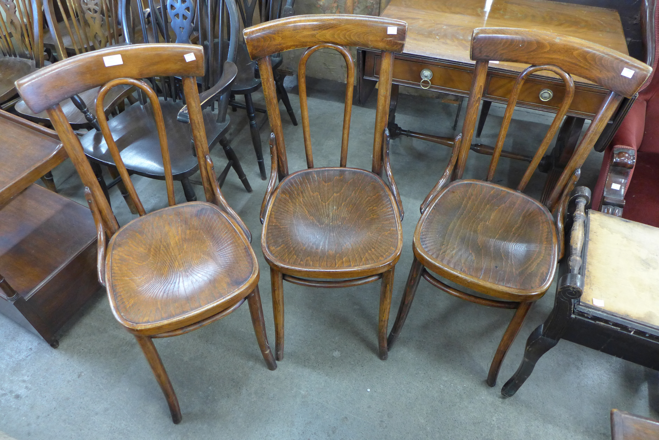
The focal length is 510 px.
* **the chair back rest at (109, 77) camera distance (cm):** 118
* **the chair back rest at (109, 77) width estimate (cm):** 39
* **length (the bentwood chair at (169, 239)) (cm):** 91
